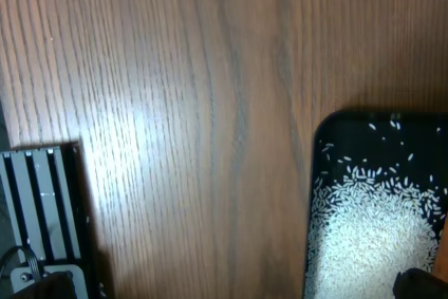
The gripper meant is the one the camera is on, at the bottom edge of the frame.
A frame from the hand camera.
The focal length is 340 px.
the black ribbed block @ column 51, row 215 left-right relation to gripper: Left
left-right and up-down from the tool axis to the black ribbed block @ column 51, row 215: Left: 0.163 meters, down: 0.101 meters
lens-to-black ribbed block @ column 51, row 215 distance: 0.307 meters
